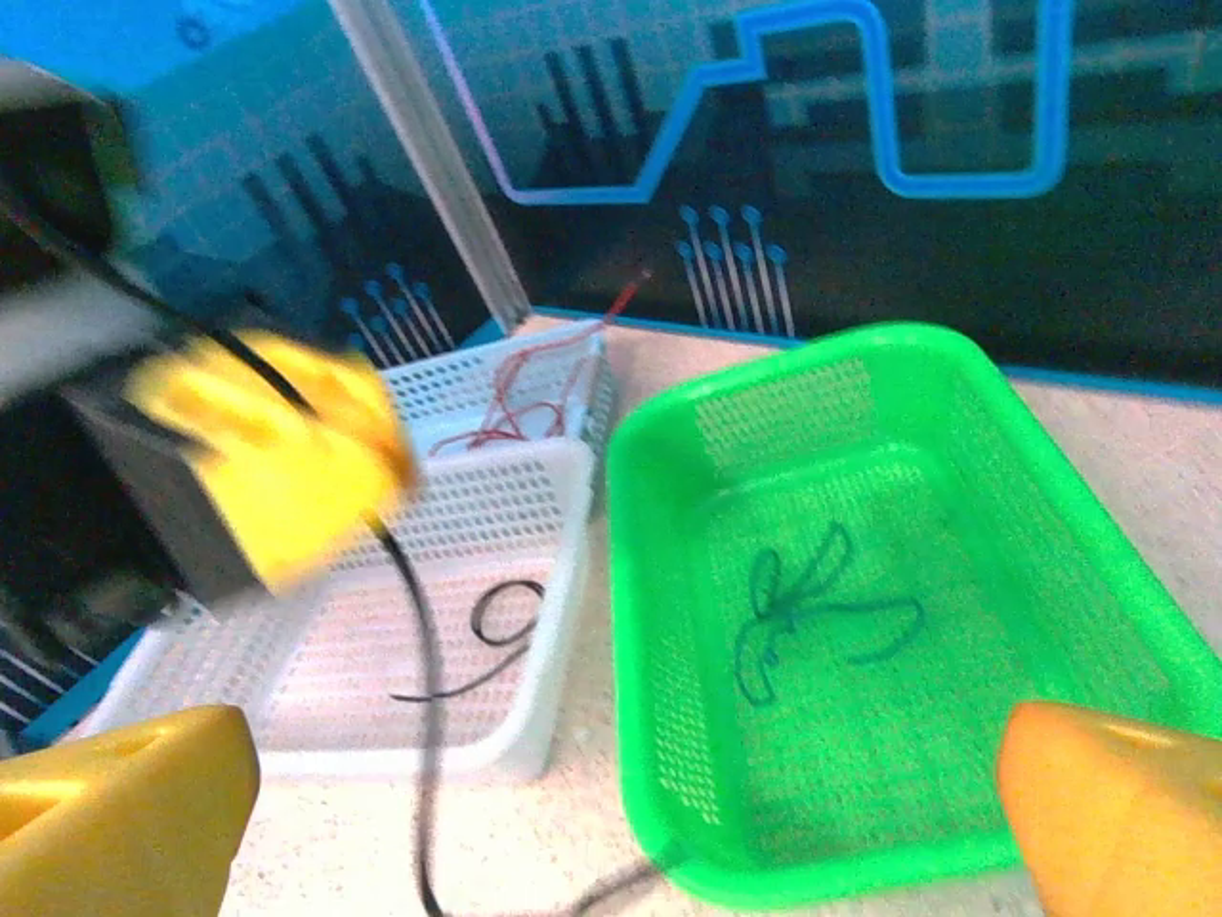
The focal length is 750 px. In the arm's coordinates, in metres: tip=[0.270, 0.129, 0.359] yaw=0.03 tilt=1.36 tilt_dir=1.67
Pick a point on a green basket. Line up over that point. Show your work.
Green basket: at (661, 631)
Where the gripper would land: below the image
Offset right in the image ≈ -0.066 m
Offset up in the image ≈ 0.245 m
Image right, in the arm's axes = (cos(yaw), sin(yaw)) = (cos(0.03), sin(0.03)) = (1.000, 0.030)
Image up, in the arm's axes = (-sin(yaw), cos(yaw)) = (-0.030, 1.000)
Move = offset right × image right + offset up × image up = -0.066 × (1.000, 0.030) + 0.245 × (-0.030, 1.000) = (-0.073, 0.243) m
Goal = tip + move = (0.270, 0.129) + (-0.073, 0.243) = (0.197, 0.372) m
Distance to move = √((-0.073)² + 0.243²) = 0.254 m
Already lined up (within 0.02 m)? 0.254 ≥ 0.02, so no
